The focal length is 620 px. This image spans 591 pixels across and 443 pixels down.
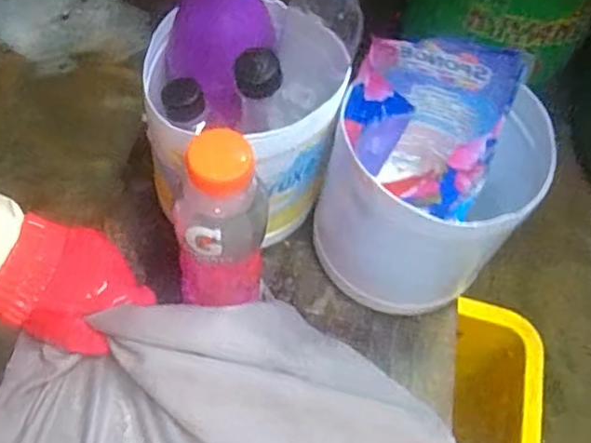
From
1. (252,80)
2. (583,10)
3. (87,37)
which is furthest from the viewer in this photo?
(87,37)

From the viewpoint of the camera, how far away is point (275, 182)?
47.5cm

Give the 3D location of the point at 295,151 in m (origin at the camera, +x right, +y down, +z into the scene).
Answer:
(0.000, -0.052, 0.456)

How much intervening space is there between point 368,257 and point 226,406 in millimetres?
157

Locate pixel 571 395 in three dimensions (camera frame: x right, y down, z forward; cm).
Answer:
(51.5, 32.5, 118.8)

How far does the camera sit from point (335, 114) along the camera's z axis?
450mm

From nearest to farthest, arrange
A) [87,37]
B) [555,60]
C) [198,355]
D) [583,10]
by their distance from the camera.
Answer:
1. [198,355]
2. [583,10]
3. [555,60]
4. [87,37]

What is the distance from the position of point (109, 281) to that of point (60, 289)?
0.038m

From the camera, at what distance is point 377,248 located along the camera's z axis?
0.462m

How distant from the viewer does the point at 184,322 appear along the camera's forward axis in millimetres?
473

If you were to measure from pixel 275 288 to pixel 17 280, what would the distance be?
0.707ft

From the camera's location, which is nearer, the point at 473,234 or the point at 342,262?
the point at 473,234

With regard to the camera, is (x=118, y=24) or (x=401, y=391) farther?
(x=118, y=24)

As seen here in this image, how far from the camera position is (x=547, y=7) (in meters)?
1.147

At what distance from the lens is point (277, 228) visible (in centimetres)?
53.8

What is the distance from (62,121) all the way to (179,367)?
115.9 centimetres

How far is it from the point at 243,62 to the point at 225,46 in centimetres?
5.0

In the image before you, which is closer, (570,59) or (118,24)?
(570,59)

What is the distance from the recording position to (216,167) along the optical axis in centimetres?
35.7

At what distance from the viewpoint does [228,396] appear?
467mm

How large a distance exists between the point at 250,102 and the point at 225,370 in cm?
20.5

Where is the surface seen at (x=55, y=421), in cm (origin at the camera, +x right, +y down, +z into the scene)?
(-18.6, 15.5, 46.9)

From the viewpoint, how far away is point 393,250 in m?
0.456
